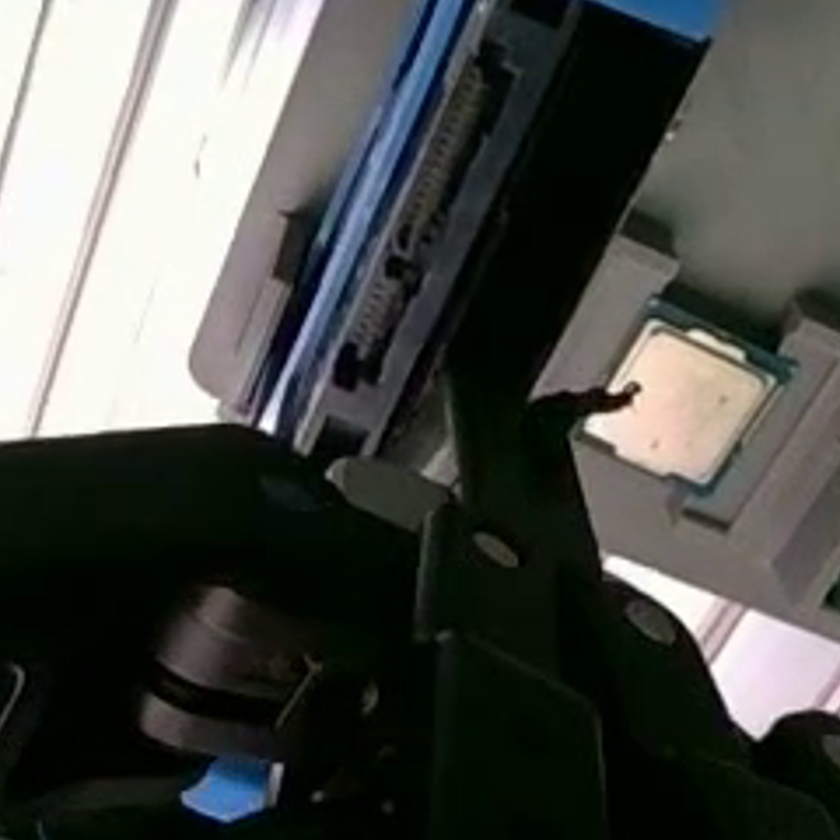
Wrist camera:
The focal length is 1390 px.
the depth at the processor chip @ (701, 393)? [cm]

30.3cm

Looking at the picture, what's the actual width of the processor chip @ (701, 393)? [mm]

32mm

